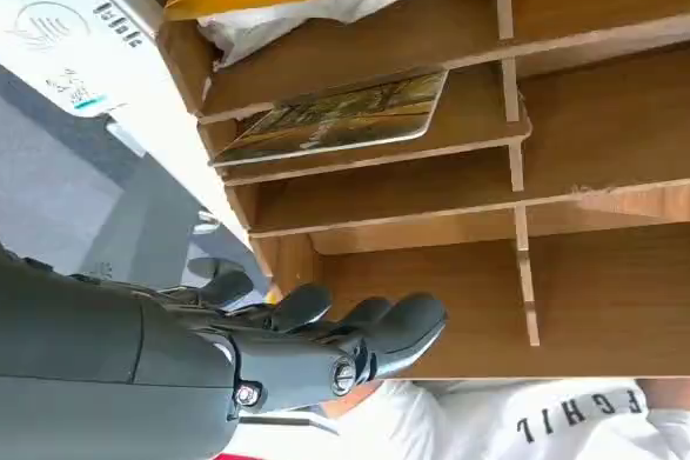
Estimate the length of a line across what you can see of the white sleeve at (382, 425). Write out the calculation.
Real span ≈ 15.2 cm
Edge pixels: (337, 425), (448, 425)
Apparent span = 448 - 337 = 111 px
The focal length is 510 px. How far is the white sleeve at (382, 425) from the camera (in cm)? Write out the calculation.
Depth = focal length * real span / apparent span = 510 * 15.2 / 111 = 69.8 cm
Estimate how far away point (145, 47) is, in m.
0.22
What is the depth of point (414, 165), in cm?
18.9
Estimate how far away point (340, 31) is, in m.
0.17
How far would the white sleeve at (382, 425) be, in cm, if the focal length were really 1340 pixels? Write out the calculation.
Depth = focal length * real span / apparent span = 1340 * 15.2 / 111 = 183.5 cm
